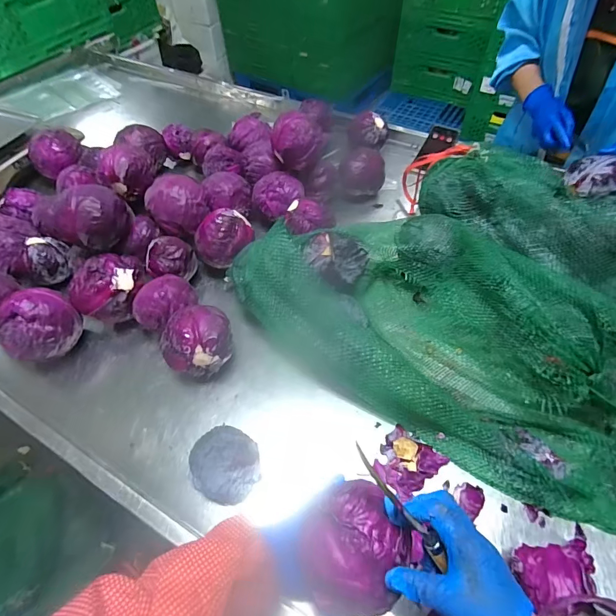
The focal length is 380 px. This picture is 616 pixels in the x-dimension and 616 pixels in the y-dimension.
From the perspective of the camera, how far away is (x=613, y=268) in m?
0.589

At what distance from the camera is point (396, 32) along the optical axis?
79.53 inches

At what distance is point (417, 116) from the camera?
7.250 feet

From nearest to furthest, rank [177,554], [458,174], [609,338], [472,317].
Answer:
[177,554] → [609,338] → [472,317] → [458,174]

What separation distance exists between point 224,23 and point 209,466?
2574 millimetres

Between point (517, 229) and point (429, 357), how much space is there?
0.899 ft

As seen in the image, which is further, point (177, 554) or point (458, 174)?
point (458, 174)

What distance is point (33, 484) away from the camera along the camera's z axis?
43.85 inches

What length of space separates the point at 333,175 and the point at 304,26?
5.403 ft

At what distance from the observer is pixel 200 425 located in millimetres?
621

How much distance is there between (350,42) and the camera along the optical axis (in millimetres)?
2062

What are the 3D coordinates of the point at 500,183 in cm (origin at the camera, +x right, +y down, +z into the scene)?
(34.1, -22.1, 67.2)

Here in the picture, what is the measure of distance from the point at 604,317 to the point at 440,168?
41.7cm

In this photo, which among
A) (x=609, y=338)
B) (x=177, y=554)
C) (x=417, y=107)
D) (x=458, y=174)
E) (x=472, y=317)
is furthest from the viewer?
(x=417, y=107)

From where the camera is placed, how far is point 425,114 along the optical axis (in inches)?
86.63

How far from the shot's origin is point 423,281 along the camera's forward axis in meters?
0.715

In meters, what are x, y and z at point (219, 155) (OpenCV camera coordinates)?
(-0.208, -0.358, 0.889)

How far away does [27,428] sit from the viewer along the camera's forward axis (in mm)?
582

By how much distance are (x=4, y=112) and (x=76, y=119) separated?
9.26 inches

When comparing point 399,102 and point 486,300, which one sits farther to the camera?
point 399,102

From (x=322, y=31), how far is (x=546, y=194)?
194.2 cm

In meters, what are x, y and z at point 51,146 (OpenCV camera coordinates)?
(-0.612, -0.385, 0.905)

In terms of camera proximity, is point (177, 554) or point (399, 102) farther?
point (399, 102)
